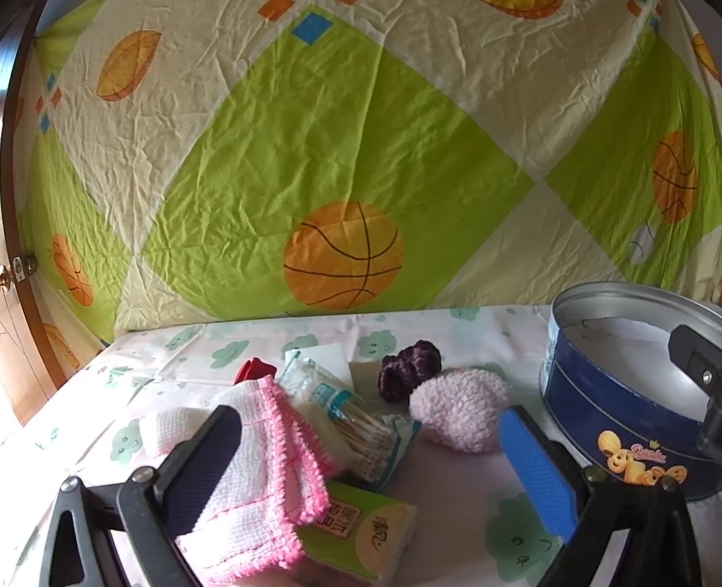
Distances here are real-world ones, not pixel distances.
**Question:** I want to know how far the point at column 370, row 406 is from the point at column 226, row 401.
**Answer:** Straight line: 94 millimeters.

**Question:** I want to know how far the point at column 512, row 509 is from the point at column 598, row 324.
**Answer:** Straight line: 272 millimeters.

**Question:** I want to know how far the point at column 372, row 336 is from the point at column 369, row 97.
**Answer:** Straight line: 279 millimeters.

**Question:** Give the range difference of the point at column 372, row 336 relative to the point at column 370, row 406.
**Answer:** Around 172 millimeters, I think.

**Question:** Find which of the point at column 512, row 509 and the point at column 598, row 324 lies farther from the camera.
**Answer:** That's the point at column 598, row 324.

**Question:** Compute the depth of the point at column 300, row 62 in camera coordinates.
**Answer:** 276 millimeters from the camera.

